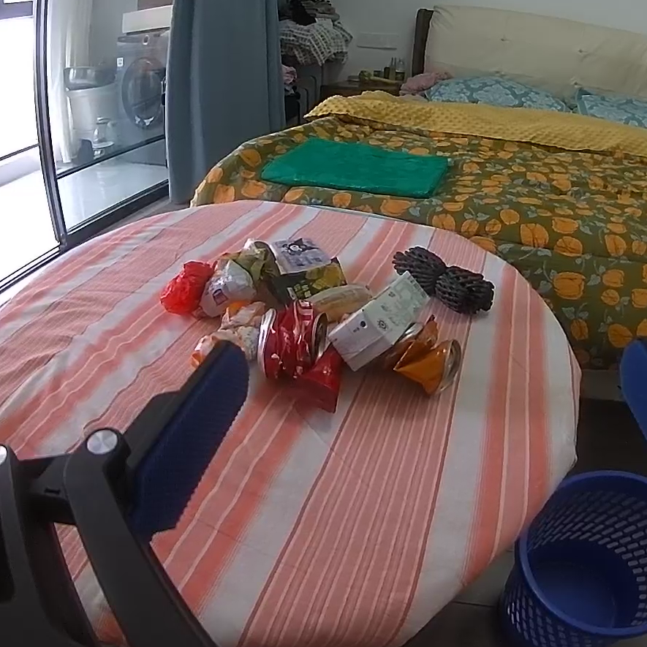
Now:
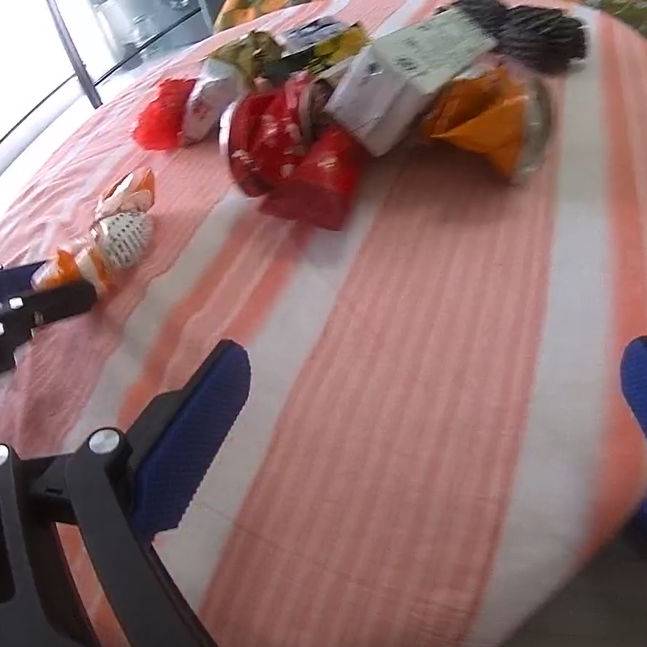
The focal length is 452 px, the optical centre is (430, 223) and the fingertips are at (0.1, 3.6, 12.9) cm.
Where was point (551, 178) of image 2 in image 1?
[455, 395]
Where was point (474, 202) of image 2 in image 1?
[408, 405]
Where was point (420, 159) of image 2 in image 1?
[376, 373]
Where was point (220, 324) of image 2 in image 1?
[256, 455]
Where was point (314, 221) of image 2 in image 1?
[318, 405]
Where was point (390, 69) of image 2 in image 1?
[373, 326]
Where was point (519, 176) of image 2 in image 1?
[436, 393]
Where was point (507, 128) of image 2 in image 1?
[435, 370]
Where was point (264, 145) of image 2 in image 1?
[285, 351]
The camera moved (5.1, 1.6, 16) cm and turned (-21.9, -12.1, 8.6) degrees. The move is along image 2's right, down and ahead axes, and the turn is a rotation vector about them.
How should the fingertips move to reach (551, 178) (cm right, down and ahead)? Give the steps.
Same point in image 1: (455, 395)
Lens distortion: too large to triangulate
Depth by eye ≈ 22.4 cm
Right of the camera ≈ 6.2 cm
Down from the camera ≈ -2.3 cm
From the fingertips = (right, down, depth) − fingertips = (6.2, -2.3, 22.4) − (0.1, 3.6, 12.9) = (6.1, -5.9, 9.5) cm
Between the fingers? no
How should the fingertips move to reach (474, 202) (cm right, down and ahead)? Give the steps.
Same point in image 1: (408, 405)
Lens distortion: small
With the camera's turn undone = (408, 405) rotated by (21.9, 12.1, -8.6) degrees = (516, 219)
Disparity in x = 516 − 474 = 42 px
Pixels from centre = 516 − 430 = 86 px
Depth = (focal length × move right − pixels from centre × move ahead) / disparity = (452 × 5.1 − 86 × 16) / 42 = (2305.2 − 1376) / 42 = 929.2 / 42 = 22.1 cm
Right of the camera = (x − centre x) × depth / focal length = (474 − 430) × 22.1 / 452 = 2.2 cm
Down from the camera = (y − centre y) × depth / focal length = (202 − 223) × 22.1 / 452 = -1.0 cm
From the fingertips = (right, down, depth) − fingertips = (2.2, -1.0, 22.1) − (0.1, 3.6, 12.9) = (2.1, -4.6, 9.2) cm
Between the fingers? no
